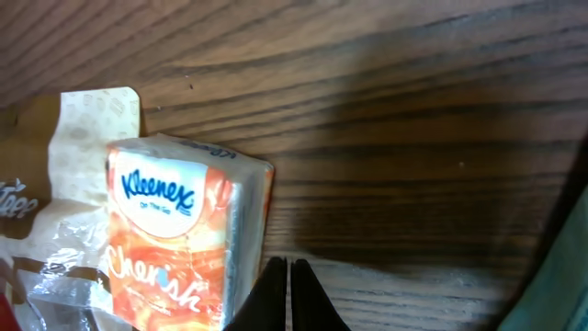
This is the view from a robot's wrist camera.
Q: What is the distance between the camera and the orange Kleenex tissue pack @ column 184, row 233 (cm)? Return JSON.
A: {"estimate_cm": 8.9}
Q: Now determine: the spot at pixel column 62, row 99 or the spot at pixel column 416, row 25, which is farther from the camera? Return JSON.
A: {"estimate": "spot at pixel column 62, row 99"}
Q: camera to the spot at pixel column 27, row 116 distance pls
Report lengths in cm. Return JSON.
A: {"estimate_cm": 14.0}
Q: What's the distance to the spot at pixel column 339, row 23 from the camera position (cm)? Return JSON.
A: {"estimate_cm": 8.5}
Q: Compute the depth of the spot at pixel column 534, row 275 in camera coordinates. Report lengths in cm. Return JSON.
A: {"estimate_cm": 8.1}
